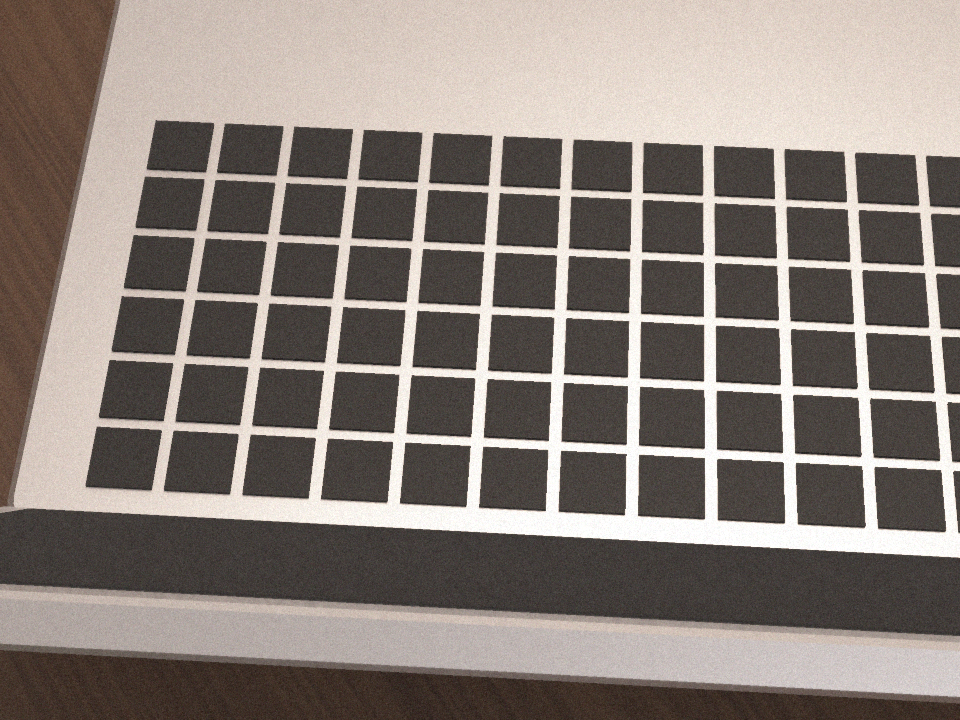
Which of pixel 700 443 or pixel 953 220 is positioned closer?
pixel 700 443

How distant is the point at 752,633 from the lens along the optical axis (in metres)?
0.233

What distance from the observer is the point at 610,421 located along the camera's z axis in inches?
16.99

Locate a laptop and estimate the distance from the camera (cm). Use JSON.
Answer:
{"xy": [508, 346], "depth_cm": 44.3}

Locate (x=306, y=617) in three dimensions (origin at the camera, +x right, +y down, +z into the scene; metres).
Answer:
(-0.023, 0.034, 0.234)

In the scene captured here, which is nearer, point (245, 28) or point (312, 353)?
point (312, 353)

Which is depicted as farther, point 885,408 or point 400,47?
point 400,47

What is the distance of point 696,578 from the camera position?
30.8 centimetres

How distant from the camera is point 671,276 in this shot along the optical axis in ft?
1.486

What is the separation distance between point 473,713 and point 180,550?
0.119m

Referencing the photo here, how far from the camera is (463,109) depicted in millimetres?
482

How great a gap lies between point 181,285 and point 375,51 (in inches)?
3.62

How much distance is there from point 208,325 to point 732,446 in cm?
13.5

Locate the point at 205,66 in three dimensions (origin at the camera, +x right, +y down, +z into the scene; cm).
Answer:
(-7.7, -8.2, 49.0)

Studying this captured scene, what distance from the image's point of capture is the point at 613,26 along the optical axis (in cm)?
49.7

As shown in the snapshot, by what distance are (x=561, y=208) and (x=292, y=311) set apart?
0.077 meters

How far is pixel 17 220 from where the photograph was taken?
0.478 metres

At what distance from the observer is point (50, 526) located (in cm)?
35.5
